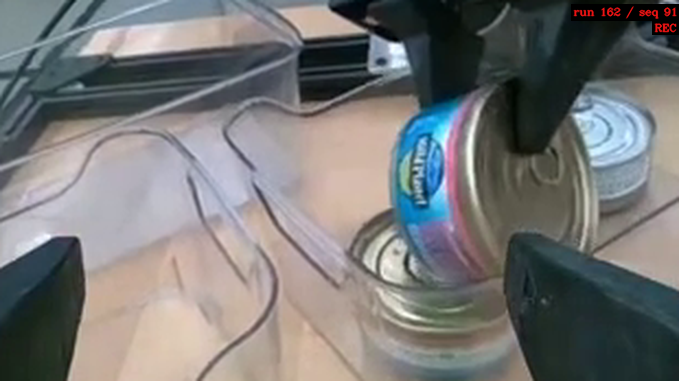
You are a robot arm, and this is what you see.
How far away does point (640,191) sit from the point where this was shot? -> Close to 16.6 inches.
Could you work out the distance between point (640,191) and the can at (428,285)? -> Estimated: 6.8 inches.
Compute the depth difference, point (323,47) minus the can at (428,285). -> It's 10.7 inches deeper.
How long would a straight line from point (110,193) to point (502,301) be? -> I'd say 8.7 inches.
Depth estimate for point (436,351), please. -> Close to 12.8 inches.
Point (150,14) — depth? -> Somewhere near 25.2 inches.
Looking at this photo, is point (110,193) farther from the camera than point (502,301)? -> Yes.
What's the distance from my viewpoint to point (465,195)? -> Approximately 10.9 inches.
